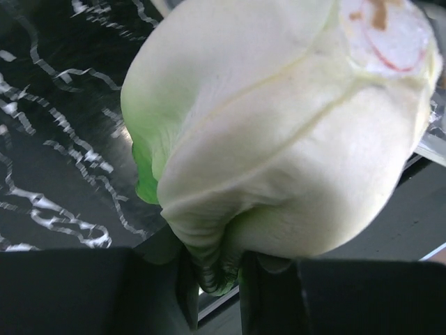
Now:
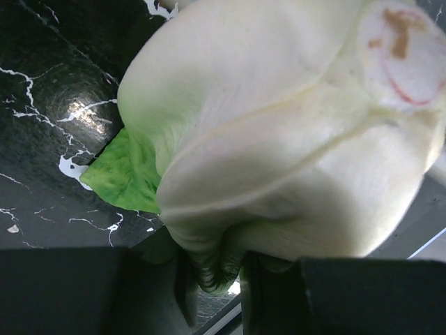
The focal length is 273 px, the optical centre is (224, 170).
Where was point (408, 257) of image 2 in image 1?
on the gripper
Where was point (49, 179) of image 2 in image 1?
hidden
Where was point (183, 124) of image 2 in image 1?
moved
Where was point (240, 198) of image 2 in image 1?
moved
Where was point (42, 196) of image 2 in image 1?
hidden
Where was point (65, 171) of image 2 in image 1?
hidden
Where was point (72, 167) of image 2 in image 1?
hidden
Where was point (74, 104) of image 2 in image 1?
hidden
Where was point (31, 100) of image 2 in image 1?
hidden
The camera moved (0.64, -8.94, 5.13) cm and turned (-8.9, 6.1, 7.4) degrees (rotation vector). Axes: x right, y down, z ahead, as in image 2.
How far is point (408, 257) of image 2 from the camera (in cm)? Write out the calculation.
Match in image 1: it moves with the camera, so can't triangulate
Estimated depth ≈ 3.3 cm
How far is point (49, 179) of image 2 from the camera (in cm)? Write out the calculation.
Match in image 1: hidden, so can't triangulate
Estimated depth ≈ 15.9 cm
